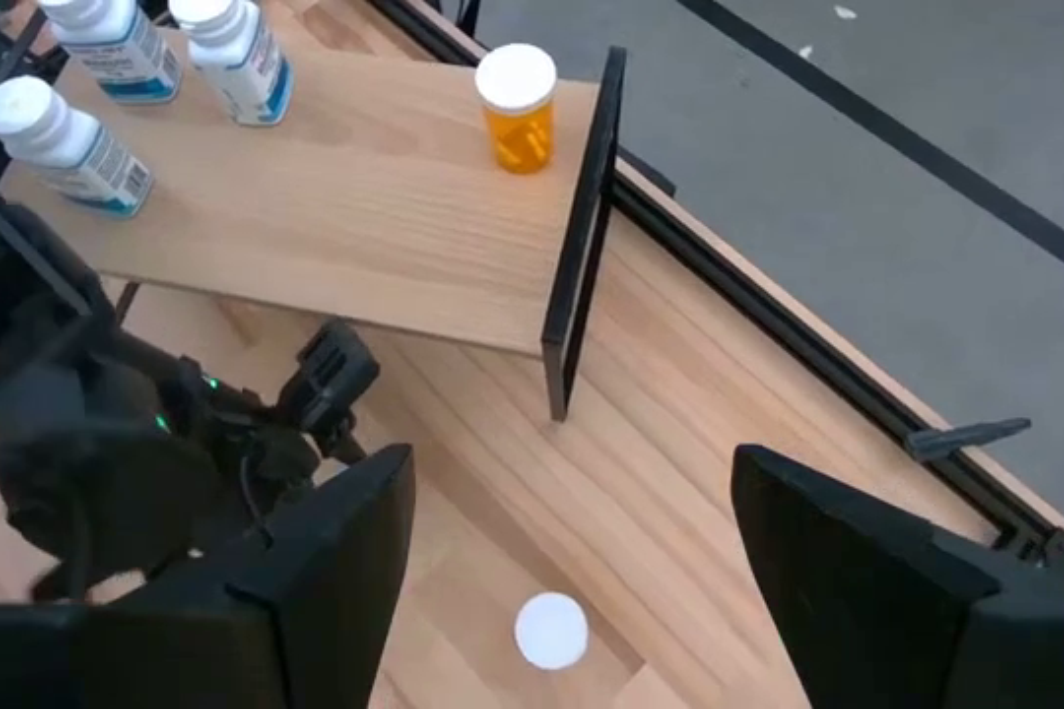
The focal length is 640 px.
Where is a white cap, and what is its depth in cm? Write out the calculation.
Position in the image: (515, 77)
Edges: (475, 78), (556, 78)
Span in the image = 556 − 475 = 81 px
Actual span ≈ 4.5 cm
Depth = focal length × actual span / span in the image = 640 × 4.5 / 81 = 35.6 cm
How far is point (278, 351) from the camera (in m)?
0.539
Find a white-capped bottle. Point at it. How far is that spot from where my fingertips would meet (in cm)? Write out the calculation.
Where the fingertips would meet: at (583, 466), depth ≈ 10.9 cm
White-capped bottle: at (50, 136), depth ≈ 35.9 cm
Ahead = object depth − fingertip depth = 35.9 − 10.9 = 25.0 cm
Right of the fingertips ≈ -27.8 cm
Down from the fingertips ≈ -14.4 cm
Total distance = √(ahead² + right² + down²) = √(25.0² + (-27.8)² + (-14.4)²) = 40.1 cm
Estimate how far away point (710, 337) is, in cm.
52.0
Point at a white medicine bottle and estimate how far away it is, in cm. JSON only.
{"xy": [107, 36], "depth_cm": 40.1}
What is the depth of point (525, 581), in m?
0.466
